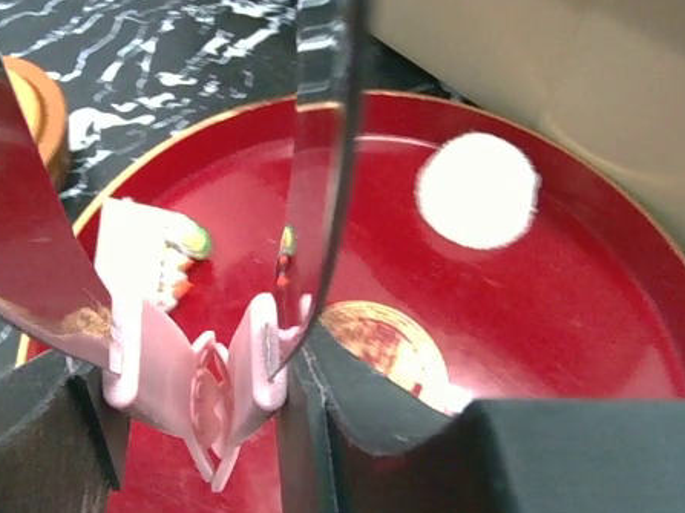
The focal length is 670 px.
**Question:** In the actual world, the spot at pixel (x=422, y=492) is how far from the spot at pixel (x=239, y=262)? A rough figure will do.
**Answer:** The direct distance between the spot at pixel (x=422, y=492) and the spot at pixel (x=239, y=262) works out to 288 millimetres.

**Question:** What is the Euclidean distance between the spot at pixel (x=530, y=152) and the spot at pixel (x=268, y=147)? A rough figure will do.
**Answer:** A straight line from the spot at pixel (x=530, y=152) to the spot at pixel (x=268, y=147) would be 136 millimetres long.

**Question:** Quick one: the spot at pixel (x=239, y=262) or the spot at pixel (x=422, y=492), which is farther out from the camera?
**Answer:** Between the spot at pixel (x=422, y=492) and the spot at pixel (x=239, y=262), the one lying at greater depth is the spot at pixel (x=239, y=262).

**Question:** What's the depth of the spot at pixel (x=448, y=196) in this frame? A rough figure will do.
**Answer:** Along the camera's viewing axis, the spot at pixel (x=448, y=196) is 338 millimetres out.

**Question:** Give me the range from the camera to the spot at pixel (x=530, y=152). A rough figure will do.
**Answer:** The camera is separated from the spot at pixel (x=530, y=152) by 356 millimetres.

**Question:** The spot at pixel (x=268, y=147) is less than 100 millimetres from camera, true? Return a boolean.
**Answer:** False

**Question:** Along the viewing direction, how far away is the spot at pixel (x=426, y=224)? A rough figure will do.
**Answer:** The spot at pixel (x=426, y=224) lies at roughly 348 millimetres from the camera.

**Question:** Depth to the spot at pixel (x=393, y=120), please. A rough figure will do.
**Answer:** Looking through the camera, the spot at pixel (x=393, y=120) is about 368 millimetres away.

